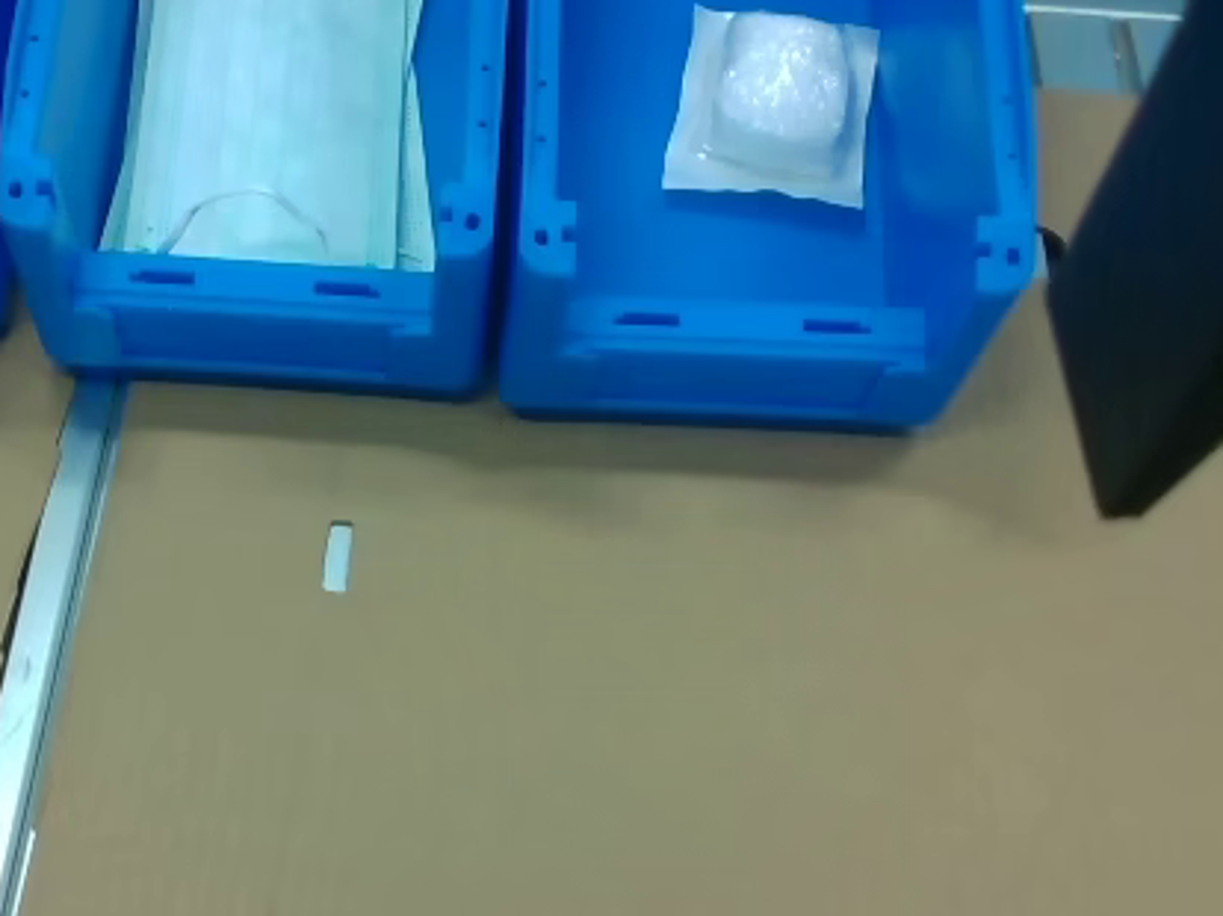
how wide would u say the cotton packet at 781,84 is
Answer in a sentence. In reality, the cotton packet at 781,84 is 6.7cm wide.
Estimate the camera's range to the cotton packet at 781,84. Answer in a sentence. The depth of the cotton packet at 781,84 is 65.3cm.
